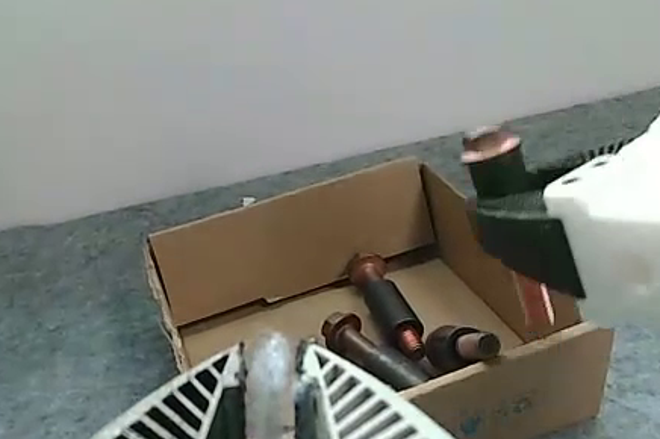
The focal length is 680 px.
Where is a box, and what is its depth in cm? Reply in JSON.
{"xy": [244, 273], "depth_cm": 35.3}
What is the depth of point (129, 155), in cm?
46.7
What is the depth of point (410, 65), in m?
0.472
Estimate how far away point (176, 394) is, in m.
0.115
